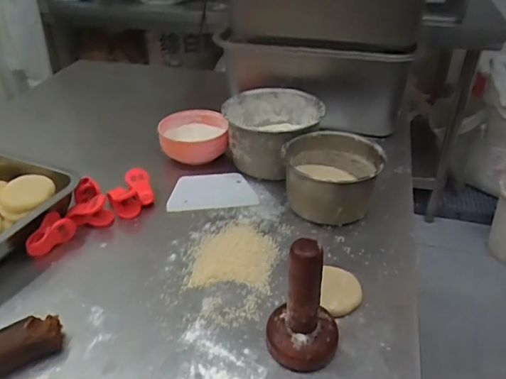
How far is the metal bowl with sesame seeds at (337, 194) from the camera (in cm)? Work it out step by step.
Opposite edges: (281, 156), (386, 156)
Real size ≈ 14.3 cm
Apparent size = 386 − 281 = 105 px
Focal length ≈ 460 px
Depth = focal length × real size ÷ apparent size = 460 × 14.3 ÷ 105 = 62.6 cm
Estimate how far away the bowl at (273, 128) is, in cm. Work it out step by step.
Opposite edges: (221, 113), (325, 113)
Real size ≈ 16.4 cm
Apparent size = 325 − 221 = 104 px
Depth = focal length × real size ÷ apparent size = 460 × 16.4 ÷ 104 = 72.5 cm
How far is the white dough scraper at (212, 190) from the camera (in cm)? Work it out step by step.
Opposite edges: (166, 203), (257, 196)
Real size ≈ 13.3 cm
Apparent size = √((257 − 166)² + (203 − 196)²) = 91 px
Depth = focal length × real size ÷ apparent size = 460 × 13.3 ÷ 91 = 67.2 cm
